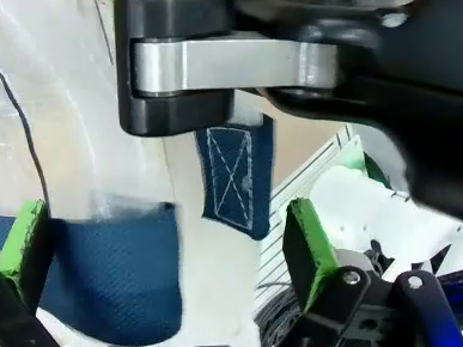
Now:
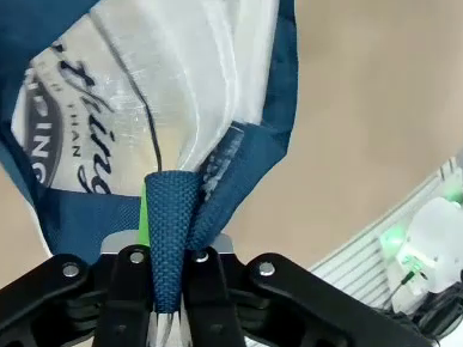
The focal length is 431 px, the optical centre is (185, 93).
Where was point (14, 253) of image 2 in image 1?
out of view
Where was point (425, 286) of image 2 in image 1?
hidden
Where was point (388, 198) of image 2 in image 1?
[282, 170]
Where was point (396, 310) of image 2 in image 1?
hidden
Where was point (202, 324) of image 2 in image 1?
on the gripper
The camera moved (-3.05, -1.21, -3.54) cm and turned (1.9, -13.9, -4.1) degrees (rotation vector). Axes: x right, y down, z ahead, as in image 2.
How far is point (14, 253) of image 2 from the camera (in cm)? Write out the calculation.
Match in image 1: out of view, so can't triangulate
Depth by eye ≈ 41.3 cm
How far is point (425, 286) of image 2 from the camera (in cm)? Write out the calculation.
Match in image 1: hidden, so can't triangulate
Depth by eye ≈ 73.5 cm
